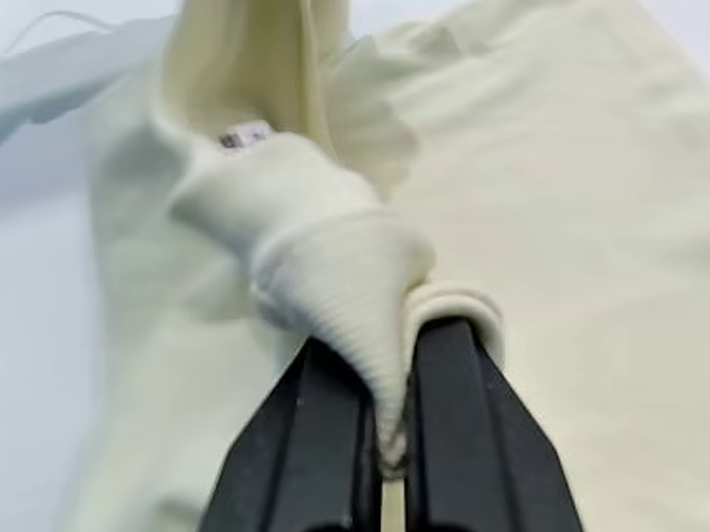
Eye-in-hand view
What's the spatial distance between the spot at pixel column 170, row 300 and the spot at pixel column 210, row 354?
A. 2 cm
B. 3 cm
C. 1 cm
D. 5 cm
Answer: B.
Can you tell how far the T-shirt seen at column 335, row 258 is from the camera?
A. 5 cm
B. 8 cm
C. 12 cm
D. 19 cm
Answer: B.
Next, the distance between the spot at pixel column 83, row 333 and the spot at pixel column 138, row 499.
A. 8 cm
B. 13 cm
C. 5 cm
D. 3 cm
Answer: A.
Is the spot at pixel column 210, row 354 nearer than 40 cm to the camera or not?
A. No
B. Yes
Answer: B.
I want to know how far the spot at pixel column 170, row 300 is from the camera.
A. 21 cm
B. 11 cm
Answer: A.
The spot at pixel column 602, row 175 and the spot at pixel column 303, row 308: which is further from the camera?
A. the spot at pixel column 303, row 308
B. the spot at pixel column 602, row 175
Answer: B.
At what distance from the camera does the spot at pixel column 138, row 499 appear?
A. 10 cm
B. 17 cm
Answer: B.
Not the pixel distance, the real one: how far is the spot at pixel column 303, row 308 from the T-shirt seen at column 335, row 258? Answer in centimetres.
Answer: 1 cm.
